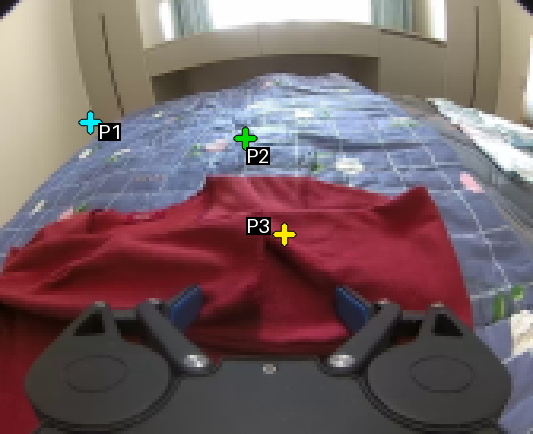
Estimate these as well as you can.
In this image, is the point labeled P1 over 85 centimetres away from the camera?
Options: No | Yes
Yes
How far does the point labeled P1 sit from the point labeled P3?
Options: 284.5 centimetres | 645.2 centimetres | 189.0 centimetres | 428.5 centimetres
189.0 centimetres
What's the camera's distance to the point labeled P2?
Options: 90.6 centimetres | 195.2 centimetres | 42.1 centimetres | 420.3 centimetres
42.1 centimetres
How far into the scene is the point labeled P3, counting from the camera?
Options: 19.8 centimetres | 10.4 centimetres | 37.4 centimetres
19.8 centimetres
